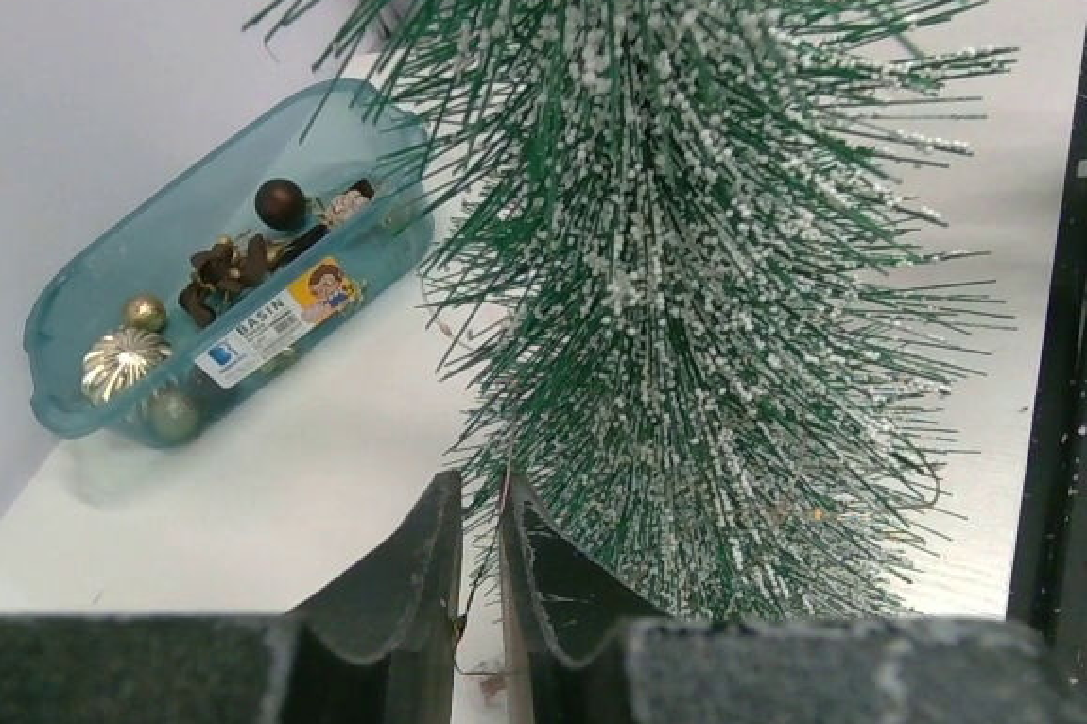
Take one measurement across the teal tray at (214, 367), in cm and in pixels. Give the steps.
Real size ≈ 36.7 cm
Opposite edges: (40, 421), (422, 127)
Size in the image = √((422 - 40)² + (421 - 127)²) = 482 px
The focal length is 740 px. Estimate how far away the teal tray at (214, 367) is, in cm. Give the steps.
Depth = focal length × real size / size in the image = 740 × 36.7 / 482 = 56.3 cm
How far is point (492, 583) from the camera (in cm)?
41.2
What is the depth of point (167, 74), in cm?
71.6
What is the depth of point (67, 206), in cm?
66.1
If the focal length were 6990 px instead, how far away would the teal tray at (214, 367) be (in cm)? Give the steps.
Depth = focal length × real size / size in the image = 6990 × 36.7 / 482 = 532.2 cm
